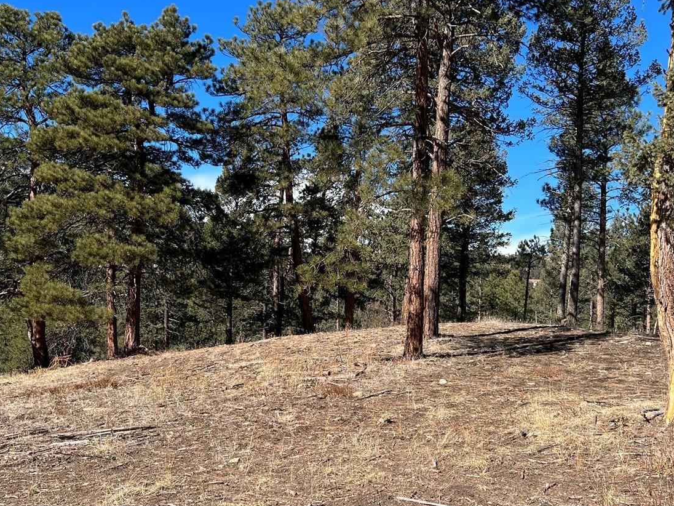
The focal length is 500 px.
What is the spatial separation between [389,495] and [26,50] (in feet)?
54.2

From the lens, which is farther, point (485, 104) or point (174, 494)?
point (485, 104)

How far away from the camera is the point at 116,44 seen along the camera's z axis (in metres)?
14.8

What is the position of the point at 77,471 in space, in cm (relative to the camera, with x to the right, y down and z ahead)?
(-287, 241, 566)

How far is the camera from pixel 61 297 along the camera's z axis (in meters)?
14.2

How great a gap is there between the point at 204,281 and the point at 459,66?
33.7 feet

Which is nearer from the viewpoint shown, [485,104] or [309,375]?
[309,375]

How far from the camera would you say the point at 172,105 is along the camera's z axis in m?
15.3

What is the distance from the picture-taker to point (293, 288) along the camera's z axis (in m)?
20.9

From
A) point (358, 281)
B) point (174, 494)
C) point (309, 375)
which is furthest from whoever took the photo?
point (358, 281)

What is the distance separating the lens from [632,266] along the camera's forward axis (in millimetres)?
29774

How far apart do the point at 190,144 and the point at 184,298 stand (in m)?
5.45

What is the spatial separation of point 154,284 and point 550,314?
41806 mm

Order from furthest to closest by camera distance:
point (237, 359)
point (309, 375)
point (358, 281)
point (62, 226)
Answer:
point (358, 281) → point (62, 226) → point (237, 359) → point (309, 375)

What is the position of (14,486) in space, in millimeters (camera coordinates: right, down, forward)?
(-3339, 2415, 5315)

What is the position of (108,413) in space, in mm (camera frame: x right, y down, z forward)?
(-3567, 2499, 7980)

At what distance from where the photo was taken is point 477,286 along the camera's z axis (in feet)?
167

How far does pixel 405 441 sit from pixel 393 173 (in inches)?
217

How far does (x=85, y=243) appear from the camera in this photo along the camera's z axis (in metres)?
13.7

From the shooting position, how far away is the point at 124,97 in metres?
15.3

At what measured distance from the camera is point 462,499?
15.3 feet

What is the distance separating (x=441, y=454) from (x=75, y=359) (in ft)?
68.4

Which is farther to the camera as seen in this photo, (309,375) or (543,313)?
(543,313)
